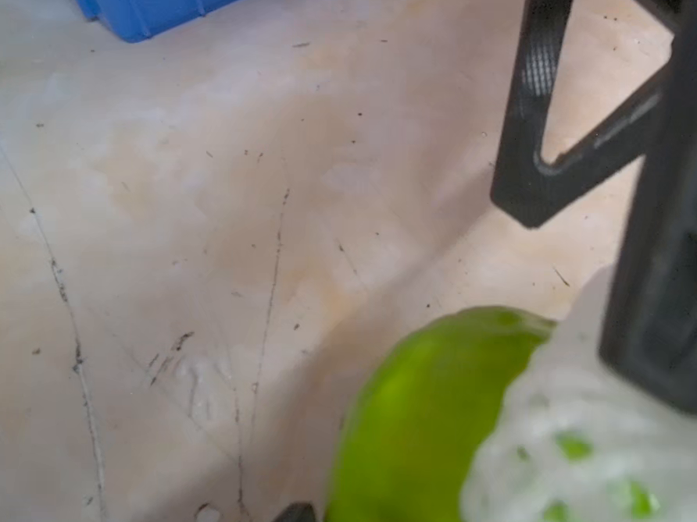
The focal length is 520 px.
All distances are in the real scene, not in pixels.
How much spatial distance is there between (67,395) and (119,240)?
1.80 inches

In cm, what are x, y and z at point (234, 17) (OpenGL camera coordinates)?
(-4.5, 9.8, -24.6)

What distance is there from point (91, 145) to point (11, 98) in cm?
3.5

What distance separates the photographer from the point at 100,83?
229mm

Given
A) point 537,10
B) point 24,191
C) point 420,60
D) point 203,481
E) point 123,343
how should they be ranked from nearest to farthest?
point 537,10 → point 203,481 → point 123,343 → point 24,191 → point 420,60

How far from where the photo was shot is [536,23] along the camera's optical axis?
0.353 feet

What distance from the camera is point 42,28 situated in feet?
0.804

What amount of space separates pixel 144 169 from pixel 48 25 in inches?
3.19

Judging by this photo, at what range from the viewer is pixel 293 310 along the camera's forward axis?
0.583 ft

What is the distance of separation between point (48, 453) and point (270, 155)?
0.102 metres

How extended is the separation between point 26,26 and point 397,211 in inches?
6.29

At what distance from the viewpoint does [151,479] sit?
0.159 metres

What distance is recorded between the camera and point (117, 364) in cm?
17.5

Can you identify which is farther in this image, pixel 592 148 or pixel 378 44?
pixel 378 44

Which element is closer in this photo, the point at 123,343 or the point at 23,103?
the point at 123,343

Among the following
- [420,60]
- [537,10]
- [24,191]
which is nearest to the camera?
[537,10]

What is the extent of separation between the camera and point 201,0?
23.8cm

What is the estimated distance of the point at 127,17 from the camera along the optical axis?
23.0 cm

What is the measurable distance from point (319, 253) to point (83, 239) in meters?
0.070

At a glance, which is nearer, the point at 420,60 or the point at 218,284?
the point at 218,284

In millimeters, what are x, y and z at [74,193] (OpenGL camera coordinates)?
(-82, 21, -205)

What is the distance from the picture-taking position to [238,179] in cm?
20.4

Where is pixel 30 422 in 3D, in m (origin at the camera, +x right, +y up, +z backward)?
(-0.076, -0.038, -0.170)
